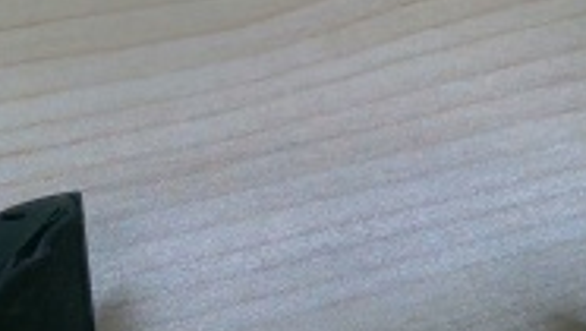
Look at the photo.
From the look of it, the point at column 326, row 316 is 10.4 centimeters from the camera.
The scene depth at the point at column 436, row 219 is 11.2 centimeters.
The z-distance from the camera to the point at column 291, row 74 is 12.7 centimeters.
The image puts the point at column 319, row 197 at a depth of 11.4 centimeters.
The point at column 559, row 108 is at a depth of 12.4 centimeters.
